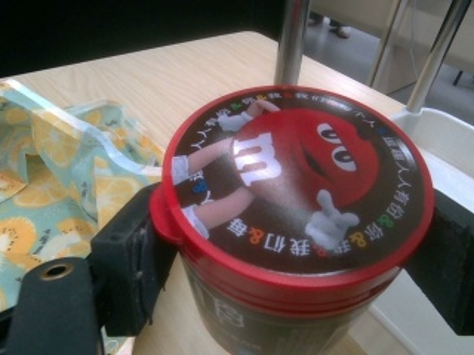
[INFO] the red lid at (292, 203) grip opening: 6 cm
